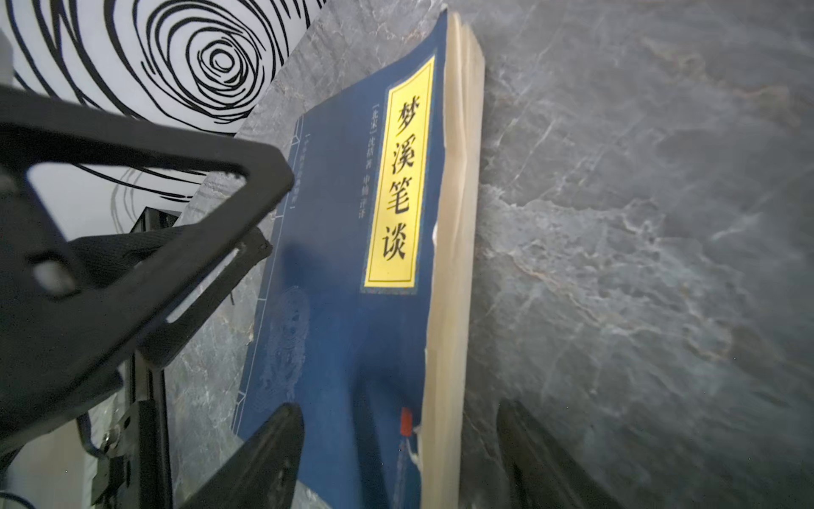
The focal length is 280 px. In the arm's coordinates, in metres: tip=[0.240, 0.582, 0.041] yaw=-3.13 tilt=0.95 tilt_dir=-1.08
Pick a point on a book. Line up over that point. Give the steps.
Book: at (357, 348)
Going straight down, the gripper lands at: (395, 414)
Gap right in the picture ~ -0.021 m
Gap up in the picture ~ 0.020 m
Picture right, in the arm's axes = (cos(yaw), sin(yaw)) = (cos(-3.13), sin(-3.13)) = (-1.000, -0.012)
Picture up, in the arm's axes = (-sin(yaw), cos(yaw)) = (0.012, -1.000)
Move = gap right * picture right + gap up * picture up = -0.021 * (-1.000, -0.012) + 0.020 * (0.012, -1.000) = (0.021, -0.020) m
Goal = tip + move = (0.240, 0.582) + (0.021, -0.020) = (0.261, 0.562) m
Length of the move = sqrt(0.021**2 + (-0.020)**2) = 0.029 m
Lined up to begin with (within 0.02 m)? 0.029 >= 0.02, so no
